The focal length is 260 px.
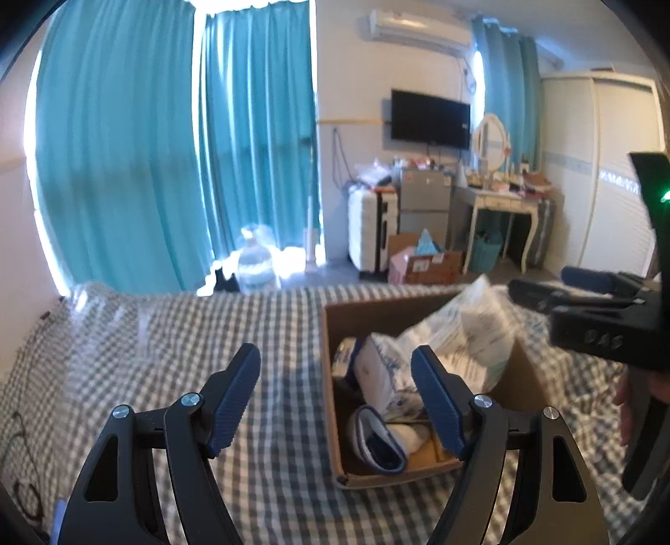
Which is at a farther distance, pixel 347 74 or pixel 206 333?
pixel 347 74

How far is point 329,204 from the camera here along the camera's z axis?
6.669 feet

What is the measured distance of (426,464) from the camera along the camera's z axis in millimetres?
228

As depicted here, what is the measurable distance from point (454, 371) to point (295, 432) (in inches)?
7.47

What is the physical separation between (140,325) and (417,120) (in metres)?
2.11

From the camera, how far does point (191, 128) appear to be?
143.7 cm

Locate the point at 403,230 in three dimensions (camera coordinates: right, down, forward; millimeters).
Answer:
(507, -369, 1776)

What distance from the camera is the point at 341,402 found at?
274 mm

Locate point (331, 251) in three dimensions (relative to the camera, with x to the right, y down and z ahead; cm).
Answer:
(-0.5, -26.9, 222.0)

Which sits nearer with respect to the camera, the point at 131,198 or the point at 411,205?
the point at 131,198

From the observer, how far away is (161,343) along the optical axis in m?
0.36

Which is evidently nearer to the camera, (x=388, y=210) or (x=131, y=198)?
(x=131, y=198)

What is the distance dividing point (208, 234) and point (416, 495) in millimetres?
2138

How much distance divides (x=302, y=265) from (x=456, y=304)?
6.359 feet

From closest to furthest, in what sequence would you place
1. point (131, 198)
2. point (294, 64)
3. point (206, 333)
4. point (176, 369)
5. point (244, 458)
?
point (244, 458) < point (176, 369) < point (206, 333) < point (131, 198) < point (294, 64)

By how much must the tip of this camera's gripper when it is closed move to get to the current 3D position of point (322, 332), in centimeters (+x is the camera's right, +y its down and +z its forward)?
(-1.0, 1.6, 12.9)

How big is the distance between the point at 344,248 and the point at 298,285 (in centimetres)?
56.4

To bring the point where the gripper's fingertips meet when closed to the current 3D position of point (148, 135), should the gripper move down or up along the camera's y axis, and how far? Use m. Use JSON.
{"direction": "up", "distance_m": 0.837}

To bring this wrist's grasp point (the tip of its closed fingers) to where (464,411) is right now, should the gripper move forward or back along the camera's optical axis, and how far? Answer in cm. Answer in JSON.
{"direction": "back", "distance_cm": 6.0}

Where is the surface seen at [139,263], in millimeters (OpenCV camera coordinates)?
(-970, -98, 1034)

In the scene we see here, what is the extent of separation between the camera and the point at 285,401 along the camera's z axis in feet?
0.99

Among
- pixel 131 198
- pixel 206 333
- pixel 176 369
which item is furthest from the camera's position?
pixel 131 198

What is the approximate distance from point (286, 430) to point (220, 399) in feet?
0.77

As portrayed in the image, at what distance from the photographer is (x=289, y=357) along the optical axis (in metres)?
0.36

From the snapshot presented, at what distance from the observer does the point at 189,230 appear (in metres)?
1.57

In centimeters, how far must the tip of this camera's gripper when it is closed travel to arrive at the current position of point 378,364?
11.3

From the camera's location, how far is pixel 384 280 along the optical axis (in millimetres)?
1906
